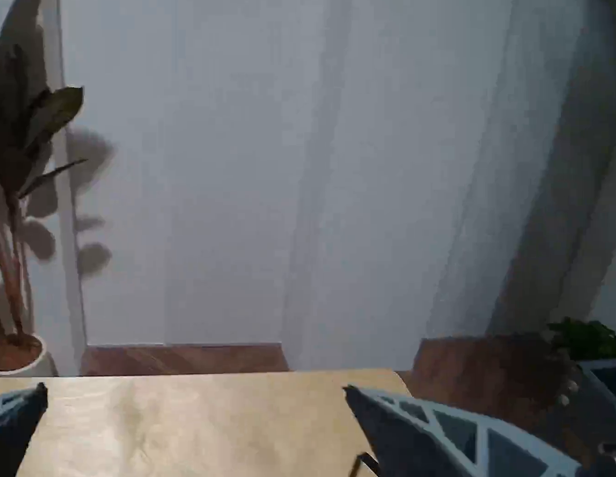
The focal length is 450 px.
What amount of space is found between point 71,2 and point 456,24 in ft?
3.584

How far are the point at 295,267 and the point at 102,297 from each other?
73.5 cm

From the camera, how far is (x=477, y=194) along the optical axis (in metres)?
1.795

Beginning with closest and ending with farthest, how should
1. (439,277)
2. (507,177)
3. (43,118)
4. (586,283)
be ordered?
(43,118)
(439,277)
(507,177)
(586,283)

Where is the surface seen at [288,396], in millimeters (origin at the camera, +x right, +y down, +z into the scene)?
(-18, 189, 529)

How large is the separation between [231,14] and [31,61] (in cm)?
58.5

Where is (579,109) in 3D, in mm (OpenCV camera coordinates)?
(1050, -492, 1770)

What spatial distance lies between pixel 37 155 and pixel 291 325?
108.4cm

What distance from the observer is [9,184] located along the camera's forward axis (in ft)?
3.363

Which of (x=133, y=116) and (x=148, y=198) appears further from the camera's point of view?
(x=148, y=198)

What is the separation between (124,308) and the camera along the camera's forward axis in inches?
62.93

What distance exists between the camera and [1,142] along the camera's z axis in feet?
3.265

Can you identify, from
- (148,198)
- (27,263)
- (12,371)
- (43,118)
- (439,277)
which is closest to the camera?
(43,118)

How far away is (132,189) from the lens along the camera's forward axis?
1419 mm

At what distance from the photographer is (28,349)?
48.39 inches

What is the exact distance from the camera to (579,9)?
160.4cm

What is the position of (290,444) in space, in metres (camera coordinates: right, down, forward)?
(-0.013, 0.219, 0.466)

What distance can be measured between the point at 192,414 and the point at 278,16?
3.981 ft

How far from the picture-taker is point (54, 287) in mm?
1278

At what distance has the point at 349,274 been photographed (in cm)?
156.6

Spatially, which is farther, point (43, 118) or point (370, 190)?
point (370, 190)

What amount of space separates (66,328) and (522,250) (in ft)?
5.973

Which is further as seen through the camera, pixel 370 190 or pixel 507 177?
pixel 507 177
